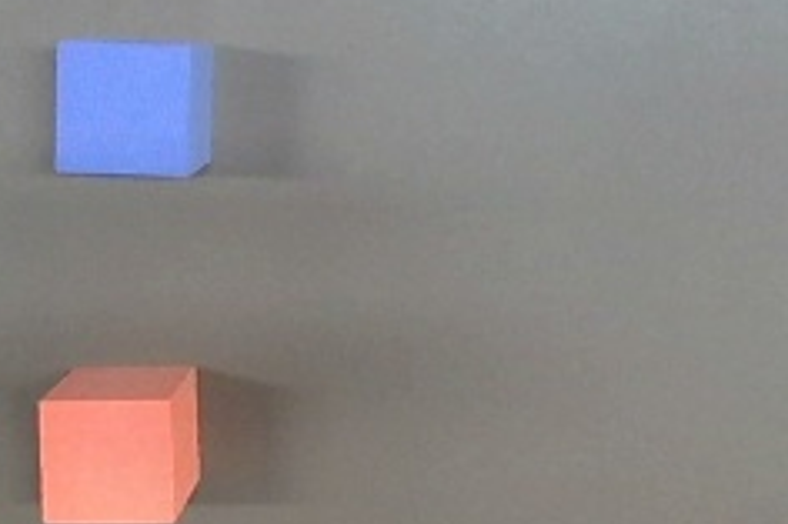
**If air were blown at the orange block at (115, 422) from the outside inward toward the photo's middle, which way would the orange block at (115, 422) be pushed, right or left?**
right

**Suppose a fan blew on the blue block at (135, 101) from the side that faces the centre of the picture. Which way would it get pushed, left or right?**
left

